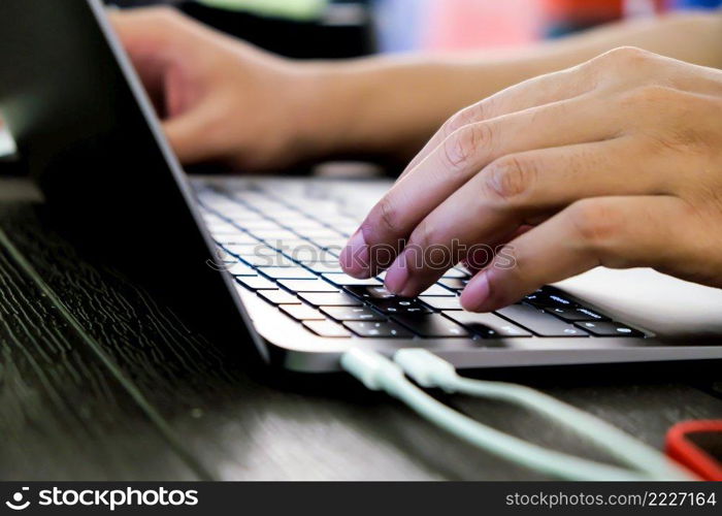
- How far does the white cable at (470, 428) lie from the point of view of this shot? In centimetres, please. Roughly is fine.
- Approx. 33 centimetres.
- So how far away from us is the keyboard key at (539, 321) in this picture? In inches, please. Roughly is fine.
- Approx. 16 inches.
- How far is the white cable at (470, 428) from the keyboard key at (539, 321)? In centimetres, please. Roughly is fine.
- Approx. 9 centimetres.
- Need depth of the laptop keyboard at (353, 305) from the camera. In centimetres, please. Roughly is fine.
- Approx. 42 centimetres.
